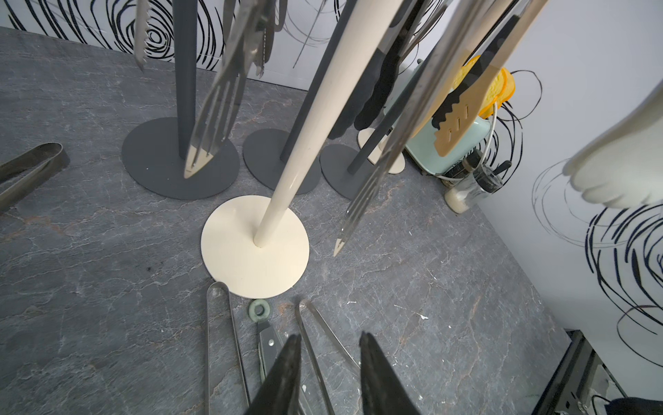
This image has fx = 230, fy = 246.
distance camera the dark pole @ 183,68
Use millimetres. No need to be exact. Number only. 232
Which horizontal and vertical shift centers the end effector on the dark pole @ 183,68? Use millimetres. No need to be exact. Number only. Use signs: + is right and down. [-147, -102]
